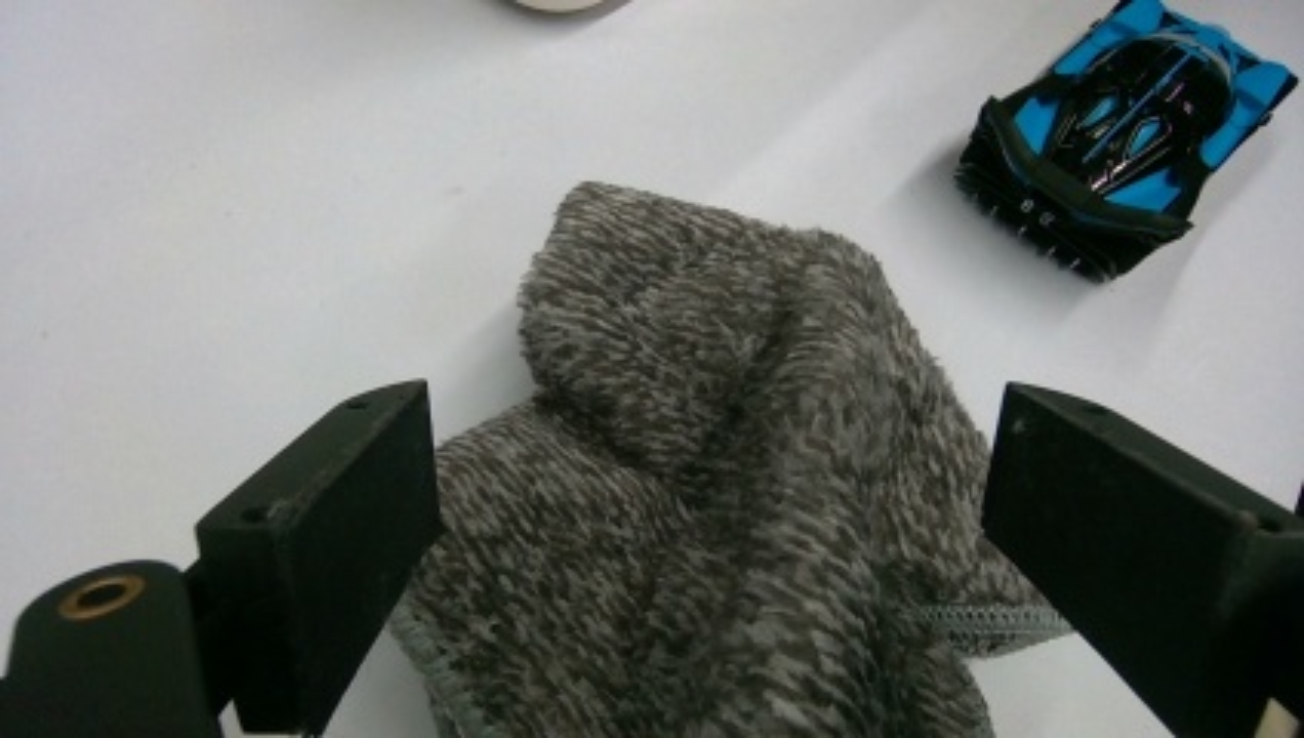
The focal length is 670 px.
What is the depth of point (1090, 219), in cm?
19.1
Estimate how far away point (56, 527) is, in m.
0.165
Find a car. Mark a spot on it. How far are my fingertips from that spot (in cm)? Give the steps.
Where the fingertips would meet: at (708, 413), depth ≈ 11.4 cm
Car: at (1130, 130), depth ≈ 20.8 cm
Forward = object depth - fingertip depth = 20.8 - 11.4 = 9.4 cm
Right of the fingertips ≈ 14.1 cm
Down from the fingertips ≈ -8.3 cm
Straight-line distance = √(forward² + right² + down²) = √(9.4² + 14.1² + (-8.3)²) = 18.9 cm
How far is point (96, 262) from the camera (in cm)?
20.2
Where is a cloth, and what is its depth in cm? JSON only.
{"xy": [724, 382], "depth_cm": 13.9}
